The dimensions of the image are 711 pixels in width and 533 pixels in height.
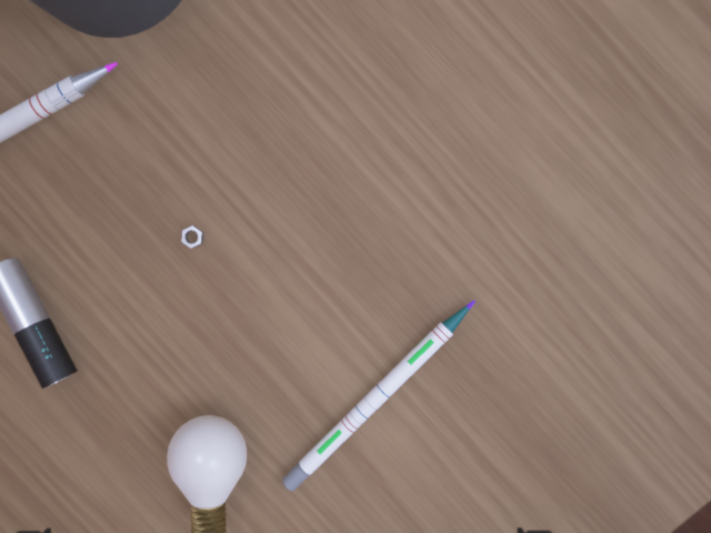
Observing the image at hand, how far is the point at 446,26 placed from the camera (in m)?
0.297

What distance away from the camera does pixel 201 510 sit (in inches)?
11.41

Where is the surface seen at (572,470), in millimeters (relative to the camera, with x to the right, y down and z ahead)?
(106, 100, 308)

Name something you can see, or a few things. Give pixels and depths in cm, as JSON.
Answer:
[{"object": "nut", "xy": [187, 240], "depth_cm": 30.5}, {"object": "marker", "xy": [4, 126], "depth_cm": 29.6}, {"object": "pen", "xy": [373, 400], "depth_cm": 30.1}, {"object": "battery", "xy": [29, 321], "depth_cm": 29.5}, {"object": "bulb", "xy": [207, 468], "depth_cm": 27.6}]

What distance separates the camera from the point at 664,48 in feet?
0.967

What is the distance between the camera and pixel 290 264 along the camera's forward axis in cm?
30.7

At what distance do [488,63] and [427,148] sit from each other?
0.049 meters

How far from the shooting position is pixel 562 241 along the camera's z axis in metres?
0.302

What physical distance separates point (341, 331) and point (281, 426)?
58 millimetres

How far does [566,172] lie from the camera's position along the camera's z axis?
0.983 feet

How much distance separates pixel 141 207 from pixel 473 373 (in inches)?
7.28

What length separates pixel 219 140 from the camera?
30.4cm

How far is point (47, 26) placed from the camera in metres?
0.303

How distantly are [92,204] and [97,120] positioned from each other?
0.139ft

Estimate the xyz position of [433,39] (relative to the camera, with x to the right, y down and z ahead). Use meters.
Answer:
(0.037, -0.108, 0.298)
